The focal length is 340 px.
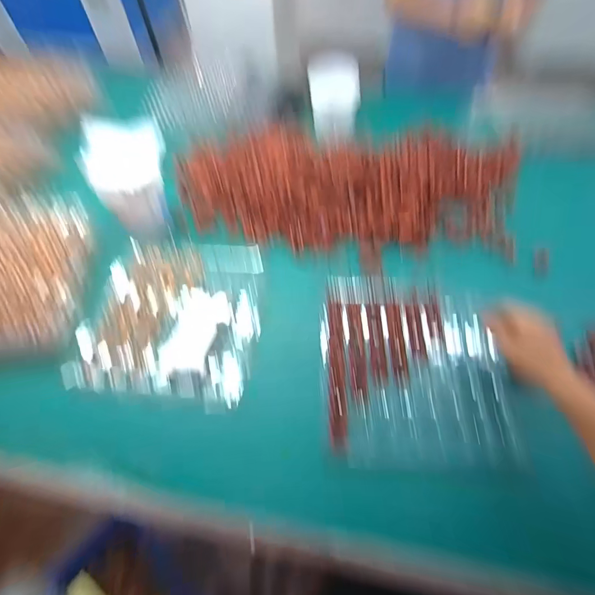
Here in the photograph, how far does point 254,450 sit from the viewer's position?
531 mm

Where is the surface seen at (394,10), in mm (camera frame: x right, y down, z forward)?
(263, -782, 926)

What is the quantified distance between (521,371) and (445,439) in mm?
142

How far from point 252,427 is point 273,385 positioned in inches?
2.80

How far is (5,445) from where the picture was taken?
1.748 feet

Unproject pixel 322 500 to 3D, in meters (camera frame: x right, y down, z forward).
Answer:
(0.037, 0.303, 0.513)

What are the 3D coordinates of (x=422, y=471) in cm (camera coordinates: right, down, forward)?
(17.2, 24.0, 47.2)

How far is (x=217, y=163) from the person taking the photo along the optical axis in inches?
30.39

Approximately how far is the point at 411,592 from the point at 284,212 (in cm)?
64.4

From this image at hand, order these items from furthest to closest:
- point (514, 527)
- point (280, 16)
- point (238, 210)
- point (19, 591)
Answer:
point (280, 16), point (238, 210), point (19, 591), point (514, 527)

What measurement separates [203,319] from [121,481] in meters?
0.260

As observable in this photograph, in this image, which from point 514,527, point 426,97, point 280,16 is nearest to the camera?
point 514,527

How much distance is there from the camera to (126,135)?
64.3 centimetres

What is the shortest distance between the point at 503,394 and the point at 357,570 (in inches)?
12.59

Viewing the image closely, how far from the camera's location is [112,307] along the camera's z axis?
2.024ft

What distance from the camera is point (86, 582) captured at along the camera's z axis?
1.779 feet

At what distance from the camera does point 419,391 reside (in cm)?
52.1

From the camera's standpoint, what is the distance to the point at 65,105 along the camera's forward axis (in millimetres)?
913

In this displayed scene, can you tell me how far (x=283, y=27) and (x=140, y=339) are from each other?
1.941 metres

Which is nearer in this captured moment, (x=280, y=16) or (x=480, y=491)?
(x=480, y=491)

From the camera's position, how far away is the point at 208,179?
0.758m

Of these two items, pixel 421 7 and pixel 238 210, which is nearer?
pixel 238 210
